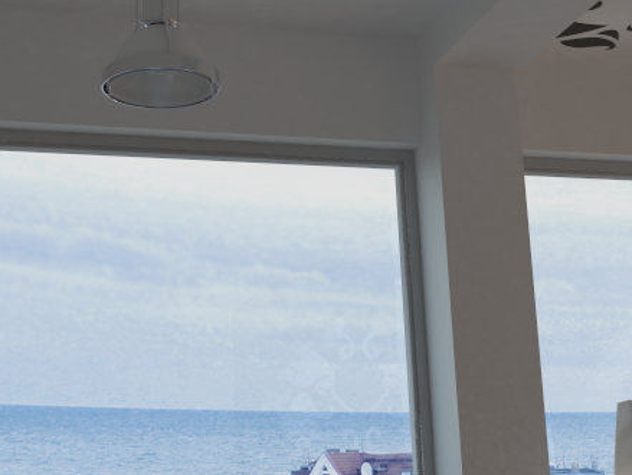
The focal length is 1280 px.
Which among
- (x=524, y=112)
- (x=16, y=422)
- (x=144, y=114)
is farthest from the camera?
(x=524, y=112)

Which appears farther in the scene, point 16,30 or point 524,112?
point 524,112

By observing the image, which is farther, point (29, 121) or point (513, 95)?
point (513, 95)

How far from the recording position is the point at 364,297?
566 centimetres

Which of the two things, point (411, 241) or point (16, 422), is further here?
point (411, 241)

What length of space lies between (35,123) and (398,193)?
5.39 ft

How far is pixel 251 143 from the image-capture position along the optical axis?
5.65 metres

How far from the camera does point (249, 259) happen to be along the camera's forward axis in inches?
218

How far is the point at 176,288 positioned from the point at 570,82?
2157mm

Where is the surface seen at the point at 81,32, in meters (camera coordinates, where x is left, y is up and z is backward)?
(0.99, 0.87, -5.44)

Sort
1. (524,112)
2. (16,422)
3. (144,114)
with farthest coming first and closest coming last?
1. (524,112)
2. (144,114)
3. (16,422)

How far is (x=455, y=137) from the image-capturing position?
5609mm

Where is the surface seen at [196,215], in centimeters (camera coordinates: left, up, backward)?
(51, 10, -553)

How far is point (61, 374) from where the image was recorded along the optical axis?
5198 mm

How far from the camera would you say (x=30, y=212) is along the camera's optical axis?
533 centimetres

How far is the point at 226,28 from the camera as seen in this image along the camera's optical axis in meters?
5.64

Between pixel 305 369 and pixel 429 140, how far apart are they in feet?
3.80

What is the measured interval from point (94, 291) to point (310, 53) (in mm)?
1436

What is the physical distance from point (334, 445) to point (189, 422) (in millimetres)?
634

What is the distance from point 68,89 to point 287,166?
101 cm

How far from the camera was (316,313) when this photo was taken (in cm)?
557

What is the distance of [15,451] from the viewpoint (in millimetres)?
5077

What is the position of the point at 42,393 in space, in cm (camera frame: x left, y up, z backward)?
(110, -63, -516)
